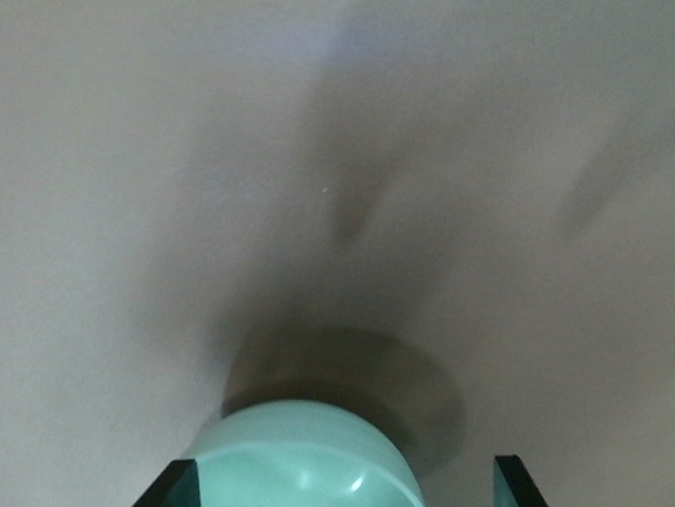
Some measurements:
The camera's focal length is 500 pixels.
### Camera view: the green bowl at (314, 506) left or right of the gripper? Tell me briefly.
The lateral correction needed for the green bowl at (314, 506) is to the left.

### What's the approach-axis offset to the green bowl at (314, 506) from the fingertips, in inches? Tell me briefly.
The approach-axis offset between the TCP and the green bowl at (314, 506) is 3.7 inches.

